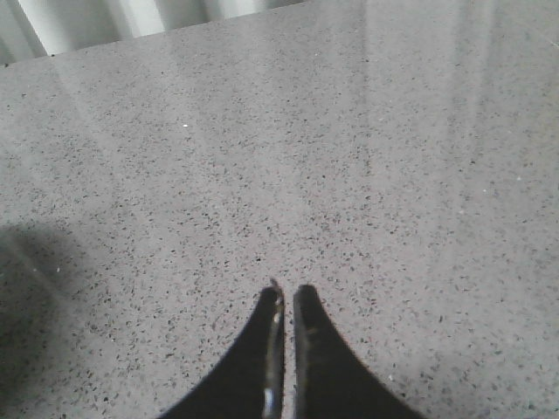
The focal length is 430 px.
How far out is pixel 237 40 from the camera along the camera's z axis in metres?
0.53

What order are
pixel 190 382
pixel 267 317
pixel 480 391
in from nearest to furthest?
pixel 267 317, pixel 480 391, pixel 190 382

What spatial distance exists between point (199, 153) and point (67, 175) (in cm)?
11.6

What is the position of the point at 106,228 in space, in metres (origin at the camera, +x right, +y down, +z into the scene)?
(-0.129, 0.020, 0.313)

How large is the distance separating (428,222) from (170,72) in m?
0.35

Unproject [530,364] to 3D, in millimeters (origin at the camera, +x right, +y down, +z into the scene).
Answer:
(114, 75, 198)

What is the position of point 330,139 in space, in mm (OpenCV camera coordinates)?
(39, -50, 351)

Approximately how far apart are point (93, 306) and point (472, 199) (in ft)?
0.81

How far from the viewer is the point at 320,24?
1.723 ft

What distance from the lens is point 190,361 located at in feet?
0.74

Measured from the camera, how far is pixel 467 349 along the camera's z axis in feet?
0.68

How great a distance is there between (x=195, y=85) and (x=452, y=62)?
260 millimetres

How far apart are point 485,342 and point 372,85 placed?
26.2 centimetres

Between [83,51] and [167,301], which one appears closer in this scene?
[167,301]

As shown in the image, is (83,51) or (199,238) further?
(83,51)

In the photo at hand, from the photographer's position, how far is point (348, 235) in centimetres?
27.3

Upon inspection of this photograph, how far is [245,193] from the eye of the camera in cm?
31.8

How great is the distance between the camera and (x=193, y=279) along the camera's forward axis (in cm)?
26.5

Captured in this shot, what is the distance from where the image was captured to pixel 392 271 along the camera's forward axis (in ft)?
0.81

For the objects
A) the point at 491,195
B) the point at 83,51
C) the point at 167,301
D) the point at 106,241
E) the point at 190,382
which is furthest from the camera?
the point at 83,51

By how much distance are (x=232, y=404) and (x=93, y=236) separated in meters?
0.28

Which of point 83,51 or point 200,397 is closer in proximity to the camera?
point 200,397

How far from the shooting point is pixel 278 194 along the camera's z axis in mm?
312
